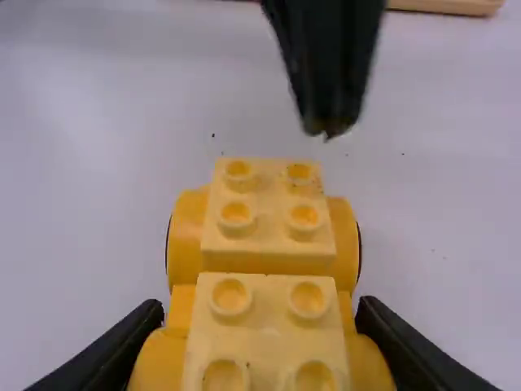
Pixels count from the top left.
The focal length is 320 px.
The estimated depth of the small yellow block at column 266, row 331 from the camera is 0.064 meters.
